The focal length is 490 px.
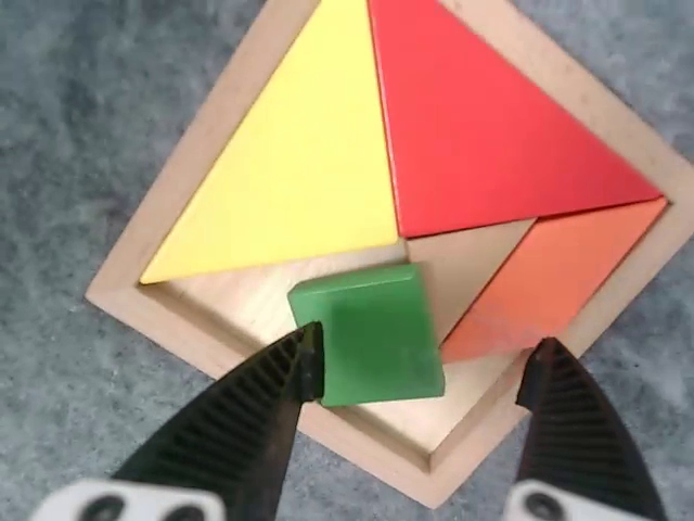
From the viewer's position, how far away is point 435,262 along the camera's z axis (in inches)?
5.06

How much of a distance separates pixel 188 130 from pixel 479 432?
0.114 metres

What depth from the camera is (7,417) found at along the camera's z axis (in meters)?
0.144

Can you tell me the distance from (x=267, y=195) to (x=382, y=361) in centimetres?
5.2

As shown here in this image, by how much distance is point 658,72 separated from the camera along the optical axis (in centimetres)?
12.4

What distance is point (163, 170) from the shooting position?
11.9cm

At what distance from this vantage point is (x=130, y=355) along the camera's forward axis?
0.140 metres

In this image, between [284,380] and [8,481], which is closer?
[284,380]

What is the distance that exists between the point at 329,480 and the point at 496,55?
0.429 ft

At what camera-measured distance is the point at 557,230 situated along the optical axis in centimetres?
12.8

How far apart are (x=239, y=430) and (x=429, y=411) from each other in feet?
0.243

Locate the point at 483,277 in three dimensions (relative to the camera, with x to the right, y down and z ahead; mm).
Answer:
(33, 4, 130)

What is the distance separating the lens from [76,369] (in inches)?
5.55

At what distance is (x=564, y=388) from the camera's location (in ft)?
0.332

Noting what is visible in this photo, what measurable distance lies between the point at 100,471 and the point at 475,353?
11.9 cm

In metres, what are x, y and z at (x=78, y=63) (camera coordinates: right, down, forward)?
(-0.068, -0.048, 0.118)

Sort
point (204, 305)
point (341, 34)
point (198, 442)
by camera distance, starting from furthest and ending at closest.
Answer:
point (204, 305) → point (341, 34) → point (198, 442)

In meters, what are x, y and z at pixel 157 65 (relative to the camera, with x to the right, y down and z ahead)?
(-0.049, -0.047, 0.119)

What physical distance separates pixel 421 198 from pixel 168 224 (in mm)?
64

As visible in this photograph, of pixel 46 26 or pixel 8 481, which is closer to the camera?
pixel 46 26

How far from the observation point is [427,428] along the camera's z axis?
149 millimetres

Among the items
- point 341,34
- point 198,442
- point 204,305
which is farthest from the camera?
point 204,305

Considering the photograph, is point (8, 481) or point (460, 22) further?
point (8, 481)
